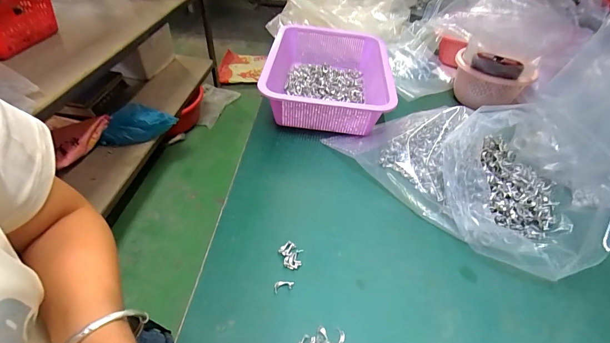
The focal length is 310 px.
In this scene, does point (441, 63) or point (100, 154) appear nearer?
point (441, 63)

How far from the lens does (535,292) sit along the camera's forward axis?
0.37 meters

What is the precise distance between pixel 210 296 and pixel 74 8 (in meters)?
1.39

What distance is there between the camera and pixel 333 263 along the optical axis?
376mm

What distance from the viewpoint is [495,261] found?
388mm

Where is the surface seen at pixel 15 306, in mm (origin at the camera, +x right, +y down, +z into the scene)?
(-173, 81, 187)

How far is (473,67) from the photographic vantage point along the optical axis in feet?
1.86

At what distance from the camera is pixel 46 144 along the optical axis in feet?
0.93

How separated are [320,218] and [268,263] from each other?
0.09 metres

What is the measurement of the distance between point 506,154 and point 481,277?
17.9 centimetres

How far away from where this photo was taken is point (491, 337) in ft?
1.07

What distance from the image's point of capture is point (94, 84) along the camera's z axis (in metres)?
1.41

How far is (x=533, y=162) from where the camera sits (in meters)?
0.49

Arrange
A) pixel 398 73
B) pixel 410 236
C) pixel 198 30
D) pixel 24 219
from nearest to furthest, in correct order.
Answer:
1. pixel 24 219
2. pixel 410 236
3. pixel 398 73
4. pixel 198 30

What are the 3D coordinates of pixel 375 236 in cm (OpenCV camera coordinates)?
(9.2, 8.4, 40.5)

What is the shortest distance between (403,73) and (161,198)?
1.10 metres

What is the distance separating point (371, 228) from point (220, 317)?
21.0 centimetres

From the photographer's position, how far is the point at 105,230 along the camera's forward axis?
321mm

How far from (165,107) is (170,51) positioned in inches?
13.59

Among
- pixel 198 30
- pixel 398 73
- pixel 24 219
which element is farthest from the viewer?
pixel 198 30

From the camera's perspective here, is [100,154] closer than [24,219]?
No

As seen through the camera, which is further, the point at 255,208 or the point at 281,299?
the point at 255,208

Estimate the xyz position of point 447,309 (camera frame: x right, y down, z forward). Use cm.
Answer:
(15.6, 15.1, 34.4)
